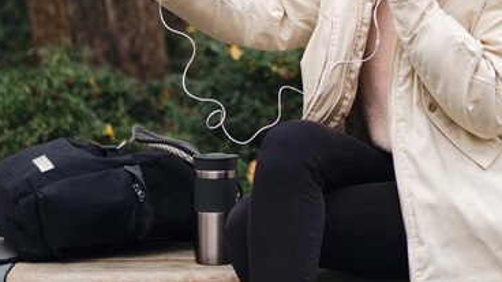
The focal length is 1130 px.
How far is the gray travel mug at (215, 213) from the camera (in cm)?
310.1
